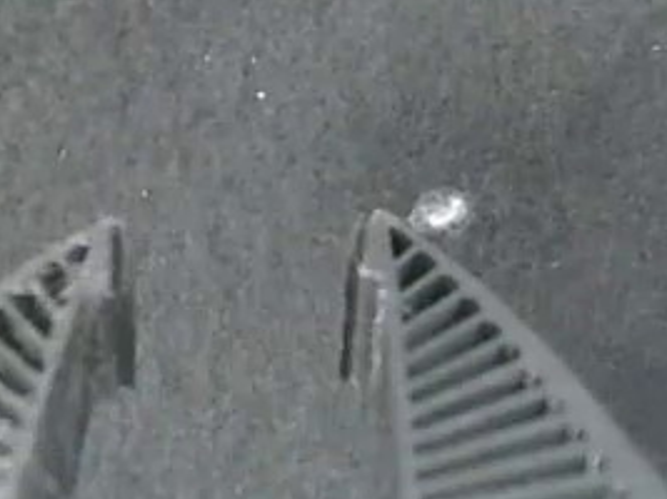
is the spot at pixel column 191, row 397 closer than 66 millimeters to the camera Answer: No
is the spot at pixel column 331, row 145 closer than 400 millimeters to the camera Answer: Yes
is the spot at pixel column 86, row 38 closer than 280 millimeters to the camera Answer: Yes
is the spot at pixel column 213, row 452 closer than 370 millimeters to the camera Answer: Yes
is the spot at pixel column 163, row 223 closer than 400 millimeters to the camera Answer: Yes
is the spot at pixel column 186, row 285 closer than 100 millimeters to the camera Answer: No
